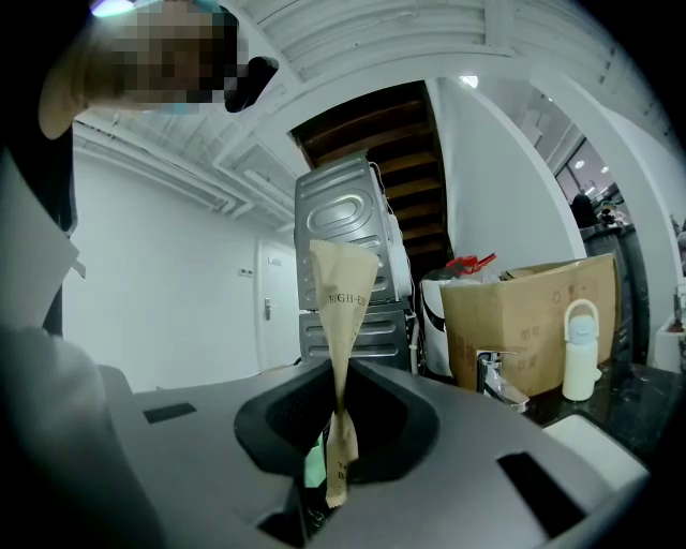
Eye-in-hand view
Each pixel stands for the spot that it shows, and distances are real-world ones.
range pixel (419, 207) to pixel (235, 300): 254cm.
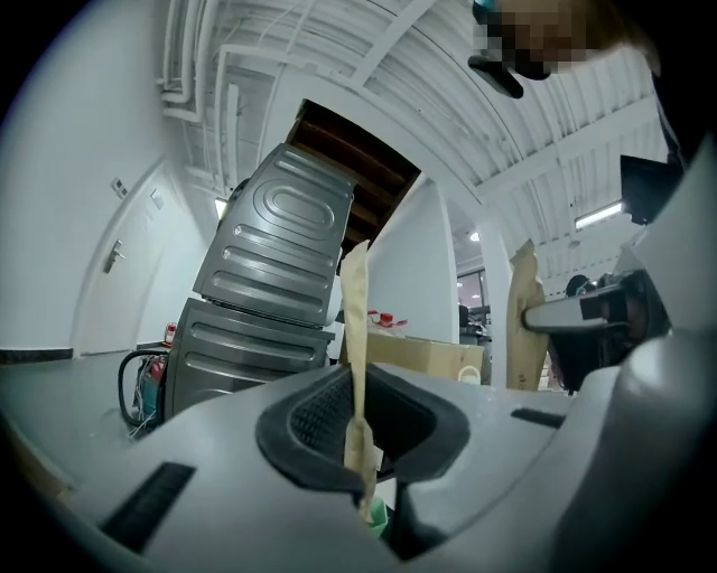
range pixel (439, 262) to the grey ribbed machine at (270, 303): 117cm.
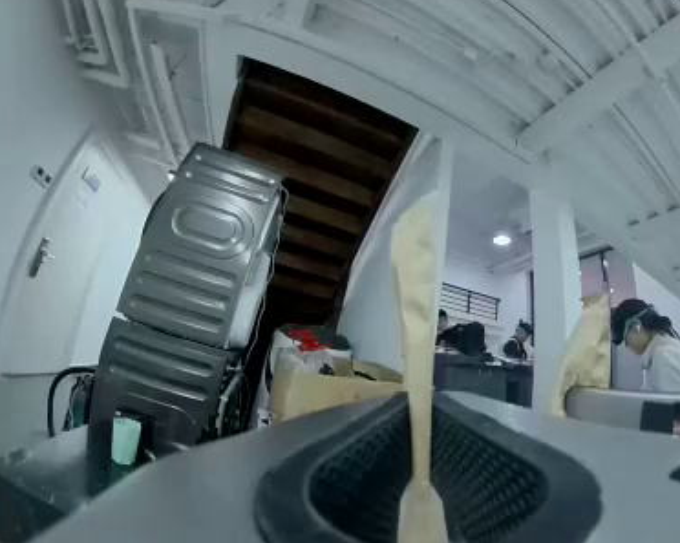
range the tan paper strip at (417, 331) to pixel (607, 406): 15cm.
